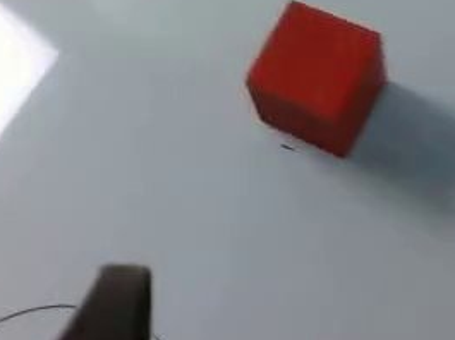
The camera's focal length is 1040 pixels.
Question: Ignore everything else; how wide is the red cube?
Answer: Maybe 2.4 in.

